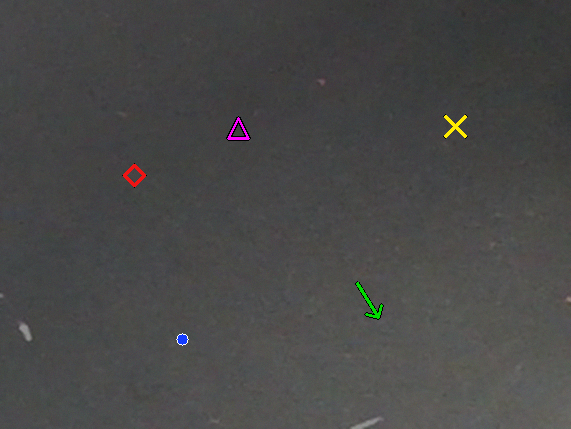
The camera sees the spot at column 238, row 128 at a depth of 27.4 centimeters.
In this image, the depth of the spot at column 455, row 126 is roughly 26.6 centimeters.
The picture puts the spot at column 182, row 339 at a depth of 27.2 centimeters.
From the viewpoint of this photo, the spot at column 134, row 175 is 27.6 centimeters away.
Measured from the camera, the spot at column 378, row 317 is 26.6 centimeters away.
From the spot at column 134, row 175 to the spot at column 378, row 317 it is 9.0 centimeters.
